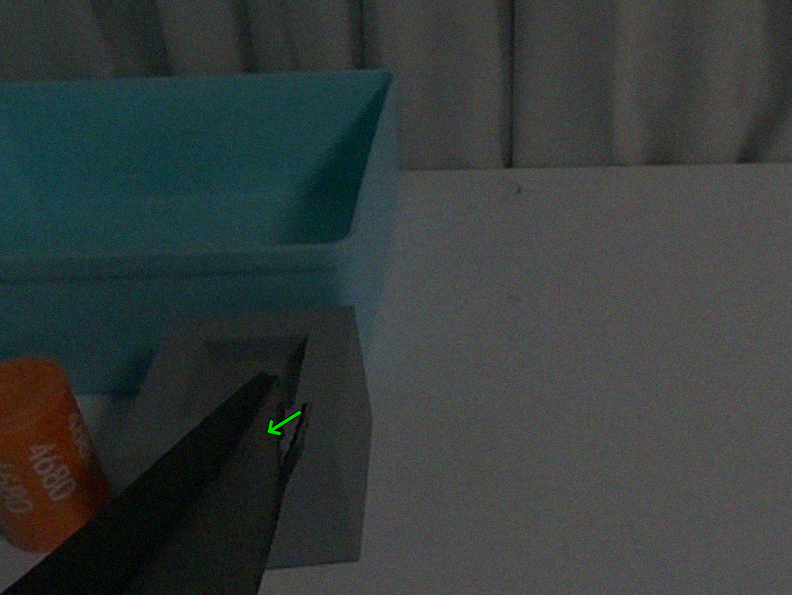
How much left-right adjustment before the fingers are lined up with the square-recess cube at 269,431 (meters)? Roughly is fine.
0.04 to the left
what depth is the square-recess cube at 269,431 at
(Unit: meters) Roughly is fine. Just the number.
0.10
